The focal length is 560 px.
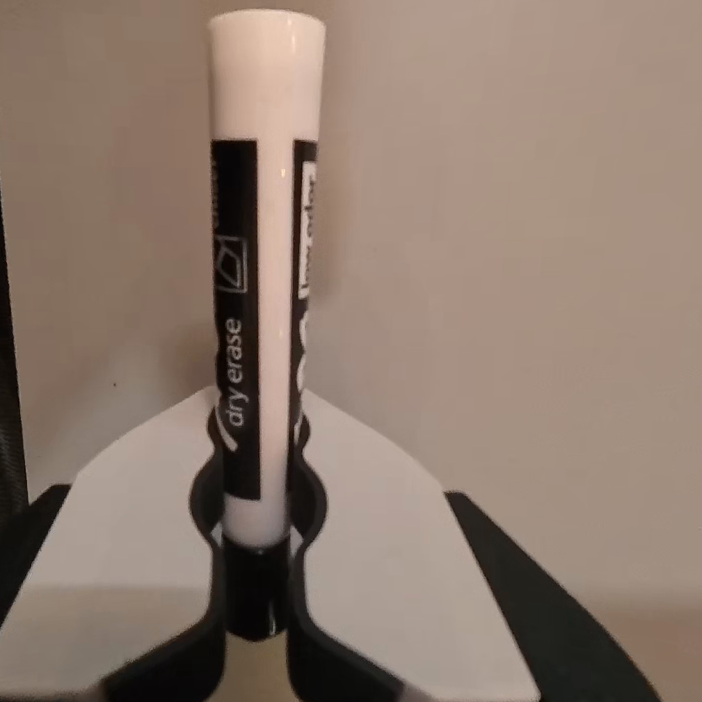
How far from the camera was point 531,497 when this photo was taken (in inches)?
7.45

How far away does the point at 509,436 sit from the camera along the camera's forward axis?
18.6 centimetres

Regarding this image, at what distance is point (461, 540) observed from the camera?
87mm

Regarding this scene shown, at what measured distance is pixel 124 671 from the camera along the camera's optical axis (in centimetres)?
5.8

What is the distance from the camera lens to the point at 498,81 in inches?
6.81

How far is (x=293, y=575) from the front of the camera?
0.08 meters

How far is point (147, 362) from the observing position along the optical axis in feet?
0.56

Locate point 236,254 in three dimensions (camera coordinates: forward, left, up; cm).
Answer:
(9.5, 2.0, 1.5)

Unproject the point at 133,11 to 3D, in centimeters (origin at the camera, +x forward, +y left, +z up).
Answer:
(16.0, 6.1, 9.1)

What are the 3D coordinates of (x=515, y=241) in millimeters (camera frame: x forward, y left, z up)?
(179, -45, 29)

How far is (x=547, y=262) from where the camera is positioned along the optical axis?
0.592ft

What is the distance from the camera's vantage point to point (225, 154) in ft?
0.30
